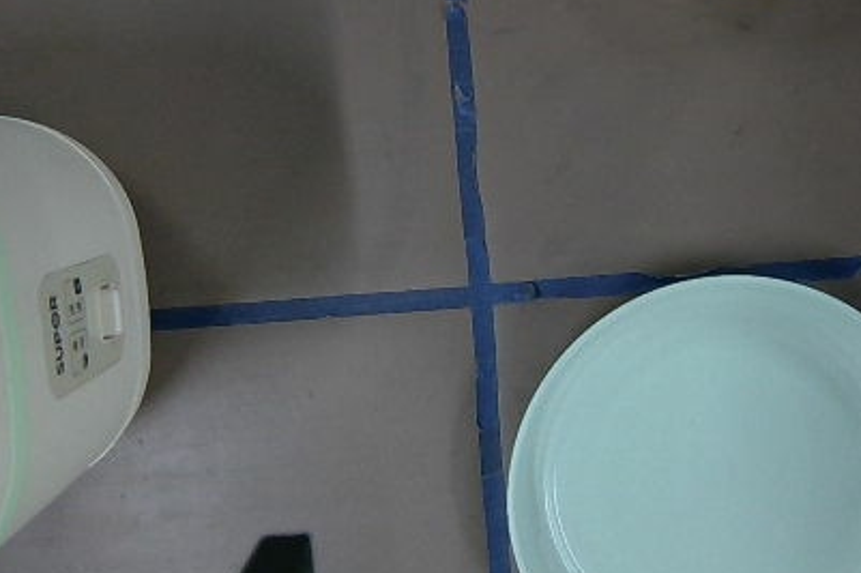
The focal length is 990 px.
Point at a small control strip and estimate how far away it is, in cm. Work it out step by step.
Pixel: (82, 297)
Endpoints: (76, 265), (90, 378)
Size in pixels = √((90 − 76)² + (378 − 265)²) = 114 px
Actual size ≈ 4.1 cm
Distance from the camera = focal length × actual size ÷ size in pixels = 990 × 4.1 ÷ 114 = 35.6 cm
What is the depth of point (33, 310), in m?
0.319
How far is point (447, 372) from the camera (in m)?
0.463
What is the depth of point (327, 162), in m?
0.455
